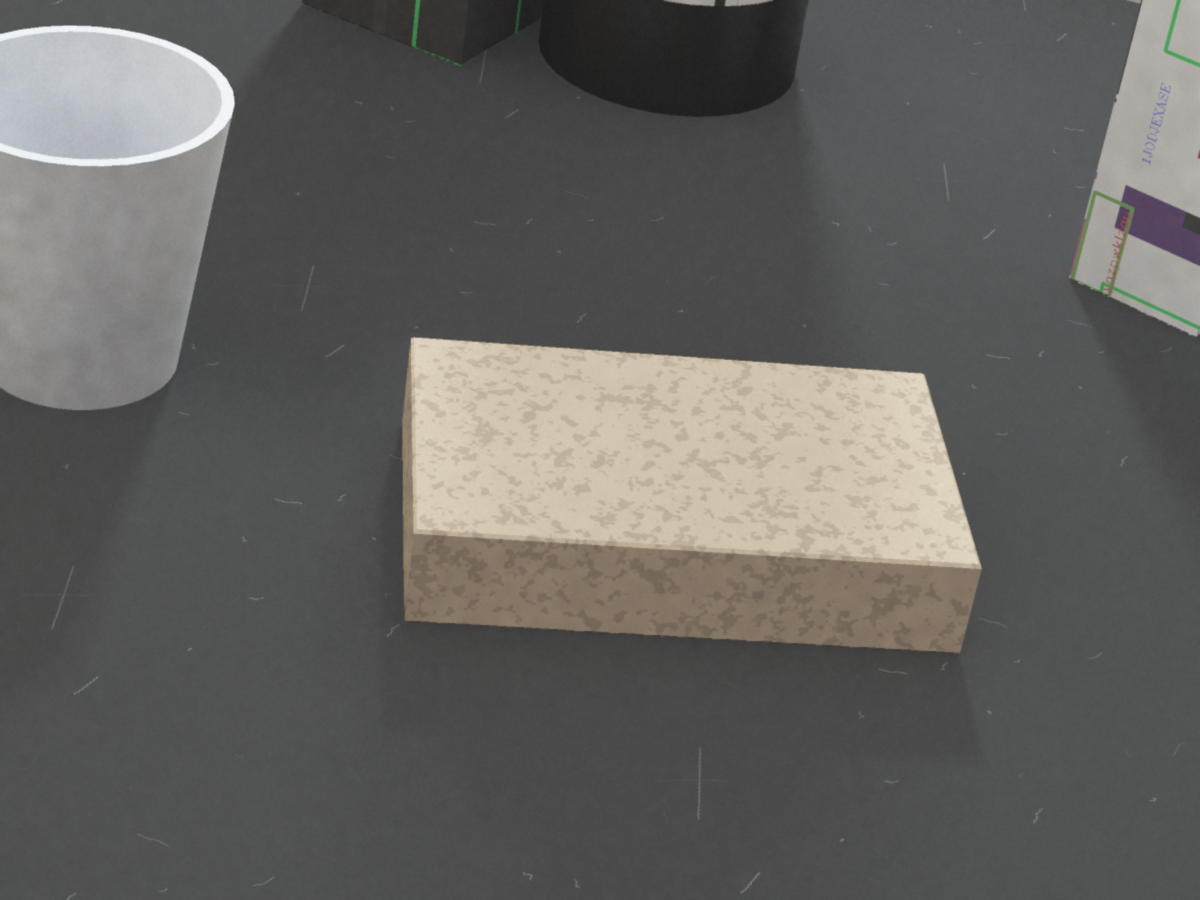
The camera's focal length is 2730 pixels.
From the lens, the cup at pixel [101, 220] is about 671mm away.
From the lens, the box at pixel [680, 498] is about 665mm away.
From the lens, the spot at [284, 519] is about 684mm away.
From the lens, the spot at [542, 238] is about 815mm away.
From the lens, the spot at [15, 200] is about 668mm away.
